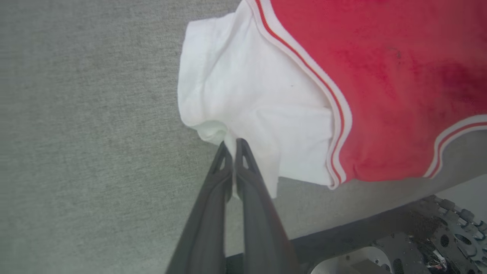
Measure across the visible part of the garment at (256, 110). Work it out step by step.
Physical size ≈ 14.8 cm
Opposite edges: (187, 30), (319, 184)
Size in the image = √((319 - 187)² + (184 - 30)²) = 203 px
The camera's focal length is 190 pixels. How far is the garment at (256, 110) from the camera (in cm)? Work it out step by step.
Distance from the camera = focal length × physical size / size in the image = 190 × 14.8 / 203 = 13.9 cm
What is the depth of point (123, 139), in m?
0.122
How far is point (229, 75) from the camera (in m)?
0.132
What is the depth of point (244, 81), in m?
0.134
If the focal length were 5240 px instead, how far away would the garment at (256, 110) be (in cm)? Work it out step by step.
Distance from the camera = focal length × physical size / size in the image = 5240 × 14.8 / 203 = 382.0 cm
